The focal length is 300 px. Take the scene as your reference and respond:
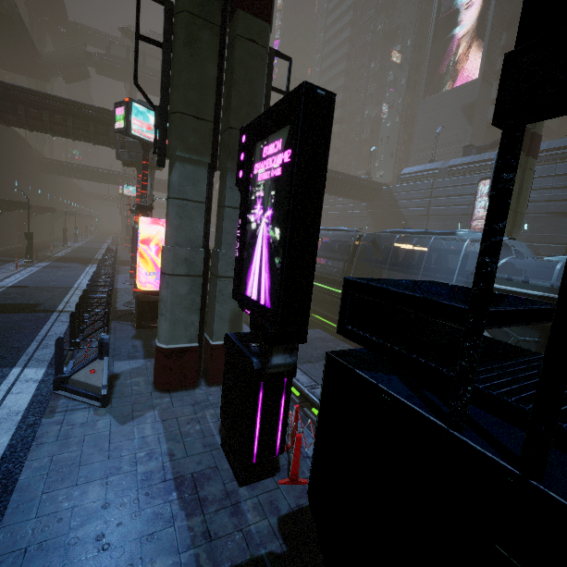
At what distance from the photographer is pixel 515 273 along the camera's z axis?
24.1m

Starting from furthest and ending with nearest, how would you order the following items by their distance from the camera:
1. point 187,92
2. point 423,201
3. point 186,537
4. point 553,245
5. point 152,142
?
point 423,201 > point 553,245 > point 152,142 > point 187,92 > point 186,537

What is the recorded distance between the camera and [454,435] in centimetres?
117

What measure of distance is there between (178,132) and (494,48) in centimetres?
5051

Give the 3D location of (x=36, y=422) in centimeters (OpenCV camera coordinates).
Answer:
(-490, 275, 599)

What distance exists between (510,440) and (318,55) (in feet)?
288

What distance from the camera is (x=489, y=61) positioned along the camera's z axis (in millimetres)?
37340

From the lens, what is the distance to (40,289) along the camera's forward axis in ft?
53.0

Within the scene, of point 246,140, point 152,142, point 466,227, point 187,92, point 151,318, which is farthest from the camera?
point 466,227

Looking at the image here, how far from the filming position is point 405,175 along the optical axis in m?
34.5

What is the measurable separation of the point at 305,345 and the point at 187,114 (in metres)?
11.5

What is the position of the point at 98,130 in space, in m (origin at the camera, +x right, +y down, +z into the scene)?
(-14.11, -11.65, 22.59)

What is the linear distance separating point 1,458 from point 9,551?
1.95 metres

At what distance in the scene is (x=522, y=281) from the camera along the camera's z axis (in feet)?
34.6

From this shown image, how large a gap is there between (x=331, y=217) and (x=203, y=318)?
40.7m

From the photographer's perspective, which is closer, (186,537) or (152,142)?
(186,537)

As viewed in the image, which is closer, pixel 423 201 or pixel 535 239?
pixel 535 239

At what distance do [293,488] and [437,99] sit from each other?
174ft

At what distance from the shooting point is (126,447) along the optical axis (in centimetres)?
557

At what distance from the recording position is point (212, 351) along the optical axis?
25.5 ft

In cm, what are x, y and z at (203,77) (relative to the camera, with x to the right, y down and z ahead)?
(-177, -460, 655)

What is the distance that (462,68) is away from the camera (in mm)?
50615
